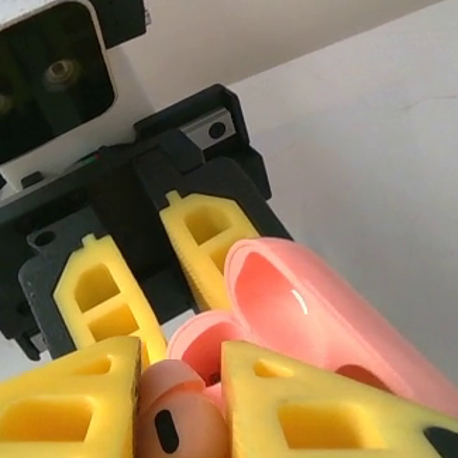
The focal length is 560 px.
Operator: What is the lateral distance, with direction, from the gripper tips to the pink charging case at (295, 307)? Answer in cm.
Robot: right by 2.1
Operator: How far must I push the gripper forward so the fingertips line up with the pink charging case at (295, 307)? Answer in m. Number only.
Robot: 0.014
